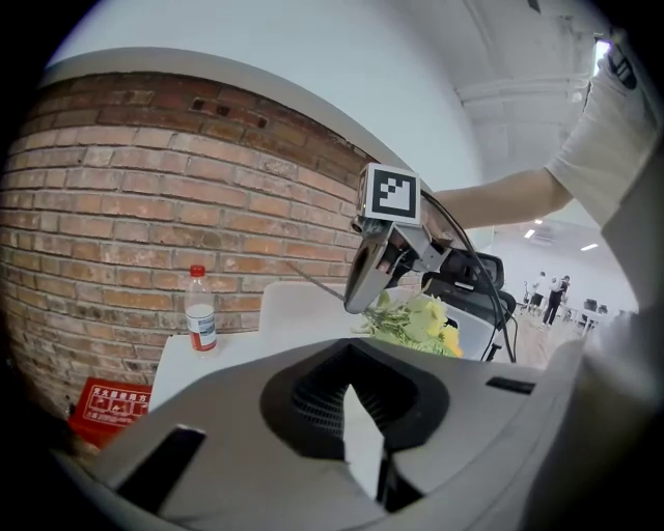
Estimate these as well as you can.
Input: Between the surface at (218, 304) and the flowers at (421, 324), which is further from where the shot was taken?
[A] the flowers at (421, 324) [B] the surface at (218, 304)
Output: [B] the surface at (218, 304)
Input: Is the distance from the camera to the surface at (251, 320) smaller than the distance from the camera to the surface at (469, 308)?
[A] Yes [B] No
Output: [A] Yes
Input: Let me know the depth of the surface at (301, 303).
[A] 90.4 centimeters [B] 28.7 centimeters [C] 51.0 centimeters [D] 16.2 centimeters
Output: [B] 28.7 centimeters
Input: The surface at (332, 350) is how far from the camera?
[A] 8.9 centimeters [B] 21.1 centimeters [C] 13.7 centimeters [D] 5.8 centimeters
Output: [A] 8.9 centimeters
Input: is the surface at (452, 309) behind the surface at (312, 363) depth-wise
[A] No [B] Yes
Output: [B] Yes
